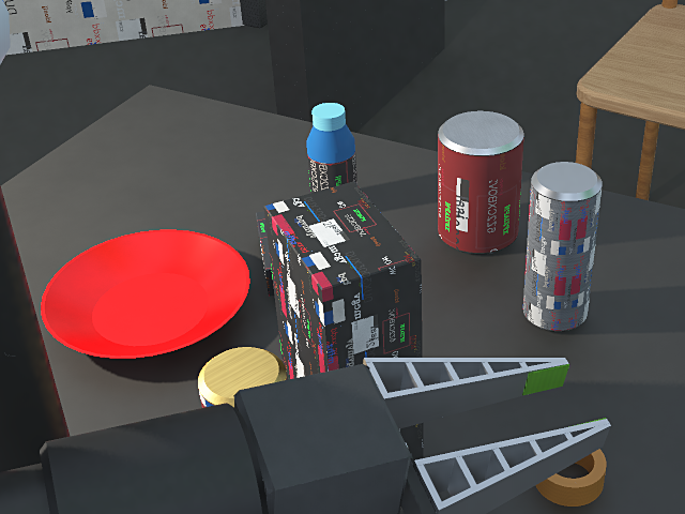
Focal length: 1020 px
Q1. From this vantage point, how far off is the plate at pixel (145, 293), in mm?
A1. Its depth is about 893 millimetres.

Q2. So how far away from us is the point at (453, 185) in this picture, in mm?
A2. That's 883 millimetres.

Q3. Give me the depth of the can at pixel (480, 181). (Unit: mm)
A3. I'd say 868 millimetres.

Q4. Relative to the camera, is the point at (497, 126) farther off than the point at (187, 175)? Reply YES or NO.
A4. NO

